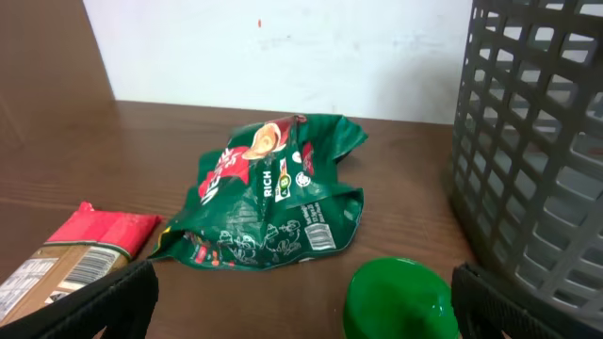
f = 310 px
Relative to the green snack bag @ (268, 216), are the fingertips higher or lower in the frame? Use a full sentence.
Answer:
The fingertips are lower in the frame.
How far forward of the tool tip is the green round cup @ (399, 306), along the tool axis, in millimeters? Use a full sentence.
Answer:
Measured along the approach axis, the fingertips are short of the green round cup @ (399, 306) by 56 mm.
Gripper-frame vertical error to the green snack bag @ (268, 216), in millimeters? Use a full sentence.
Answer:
The up/down offset of the green snack bag @ (268, 216) from the tool axis, in the gripper's frame, is 84 mm down.
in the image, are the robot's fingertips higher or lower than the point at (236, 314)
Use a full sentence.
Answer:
The robot's fingertips are higher in the image.
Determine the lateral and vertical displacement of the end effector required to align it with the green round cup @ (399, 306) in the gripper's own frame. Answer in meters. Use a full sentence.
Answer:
The in-plane displacement from the gripper axis to the green round cup @ (399, 306) amounts to 0.057 m right and 0.080 m down.
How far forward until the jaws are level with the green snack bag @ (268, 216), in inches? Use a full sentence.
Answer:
The fingertips would draw even with the green snack bag @ (268, 216) after a forward move of 6.1 in.
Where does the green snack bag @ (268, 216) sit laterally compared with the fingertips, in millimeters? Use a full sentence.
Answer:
Laterally, the green snack bag @ (268, 216) lies away from the gripper tips by 30 mm left.
